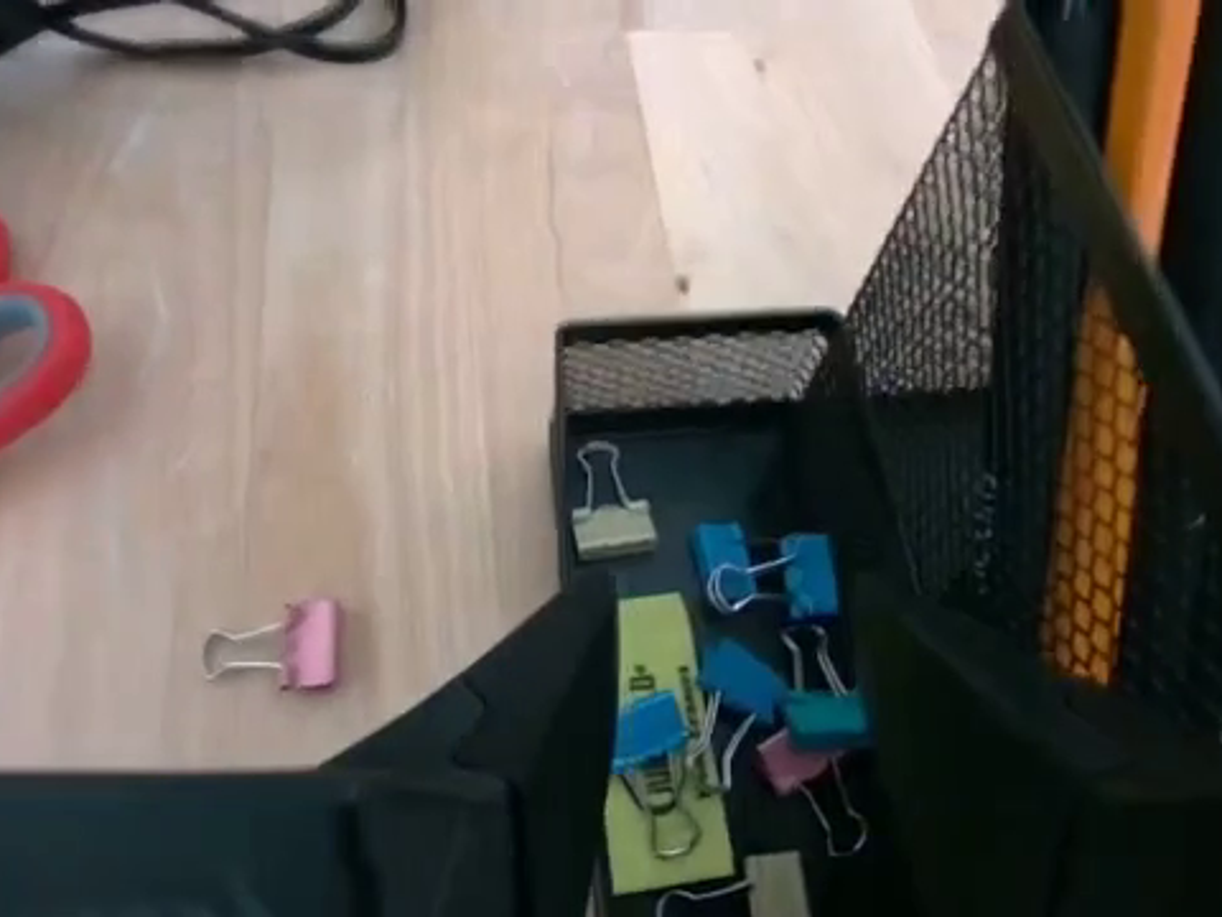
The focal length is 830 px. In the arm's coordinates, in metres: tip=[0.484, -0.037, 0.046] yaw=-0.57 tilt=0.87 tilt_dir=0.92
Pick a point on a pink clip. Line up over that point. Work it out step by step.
Pink clip: at (281, 645)
Where the gripper would land: (686, 690)
Error right in the image ≈ -0.073 m
Error up in the image ≈ 0.007 m
Image right, in the arm's axes = (cos(yaw), sin(yaw)) = (cos(-0.57), sin(-0.57)) = (0.842, -0.540)
Image up, in the arm's axes = (-sin(yaw), cos(yaw)) = (0.540, 0.842)
Move = error right × image right + error up × image up = -0.073 × (0.842, -0.540) + 0.007 × (0.540, 0.842) = (-0.058, 0.045) m
New position = tip + move = (0.484, -0.037) + (-0.058, 0.045) = (0.426, 0.008) m
Distance to move = √((-0.058)² + 0.045²) = 0.073 m
Lined up before moving (within 0.02 m)? 0.073 ≥ 0.02, so no
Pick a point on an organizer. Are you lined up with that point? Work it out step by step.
Organizer: at (675, 370)
Where the gripper would land: (686, 690)
Error right in the image ≈ -0.003 m
Error up in the image ≈ 0.062 m
Image right, in the arm's axes = (cos(yaw), sin(yaw)) = (cos(-0.57), sin(-0.57)) = (0.842, -0.540)
Image up, in the arm's axes = (-sin(yaw), cos(yaw)) = (0.540, 0.842)
Move = error right × image right + error up × image up = -0.003 × (0.842, -0.540) + 0.062 × (0.540, 0.842) = (0.031, 0.054) m
New position = tip + move = (0.484, -0.037) + (0.031, 0.054) = (0.515, 0.017) m
Distance to move = √(0.031² + 0.054²) = 0.062 m
Lined up (within 0.02 m)? 0.062 ≥ 0.02, so no
